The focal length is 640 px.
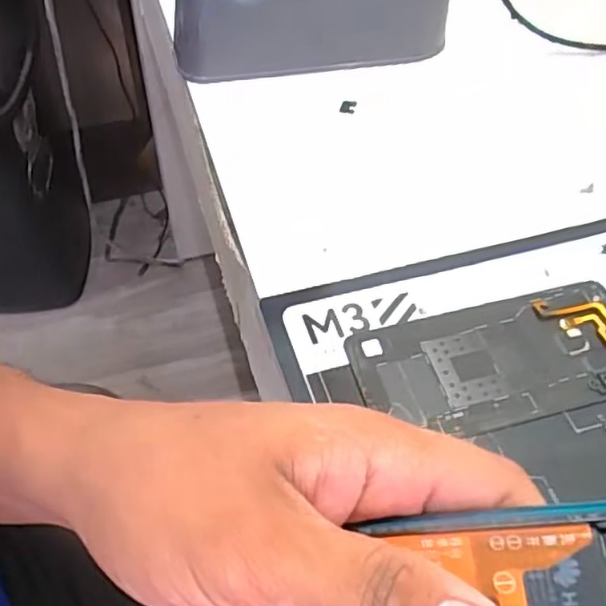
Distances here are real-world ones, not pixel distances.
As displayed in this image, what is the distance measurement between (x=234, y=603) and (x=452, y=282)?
251mm

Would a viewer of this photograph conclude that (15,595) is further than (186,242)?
No

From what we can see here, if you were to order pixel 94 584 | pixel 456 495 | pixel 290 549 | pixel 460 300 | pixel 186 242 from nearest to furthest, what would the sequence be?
1. pixel 290 549
2. pixel 456 495
3. pixel 460 300
4. pixel 94 584
5. pixel 186 242

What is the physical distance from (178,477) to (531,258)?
28.3 cm

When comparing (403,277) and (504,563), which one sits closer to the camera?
(504,563)

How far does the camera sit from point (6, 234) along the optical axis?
1.104 meters

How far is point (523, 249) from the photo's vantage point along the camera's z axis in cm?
38.9

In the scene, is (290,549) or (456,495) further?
(456,495)

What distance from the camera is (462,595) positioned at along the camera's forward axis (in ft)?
0.529

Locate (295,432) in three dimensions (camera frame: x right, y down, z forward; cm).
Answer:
(-0.2, 3.5, 17.2)

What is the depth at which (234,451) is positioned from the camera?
168 mm

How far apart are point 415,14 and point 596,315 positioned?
26.2 centimetres

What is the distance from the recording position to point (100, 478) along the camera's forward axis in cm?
17.4

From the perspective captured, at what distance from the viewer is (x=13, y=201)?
1.045 metres

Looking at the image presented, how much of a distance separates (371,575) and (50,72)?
1359 millimetres

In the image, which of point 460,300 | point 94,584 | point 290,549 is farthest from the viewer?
point 94,584

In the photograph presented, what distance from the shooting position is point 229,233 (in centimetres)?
39.8

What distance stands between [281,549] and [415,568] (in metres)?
0.035

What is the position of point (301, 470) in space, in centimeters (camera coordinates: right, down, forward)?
(-0.1, 4.4, 16.7)

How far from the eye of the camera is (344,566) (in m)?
0.156

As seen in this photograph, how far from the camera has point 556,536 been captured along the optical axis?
0.167 meters

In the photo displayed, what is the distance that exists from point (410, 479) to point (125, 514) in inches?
3.04

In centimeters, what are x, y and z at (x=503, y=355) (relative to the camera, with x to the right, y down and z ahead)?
(10.4, 2.8, 34.0)
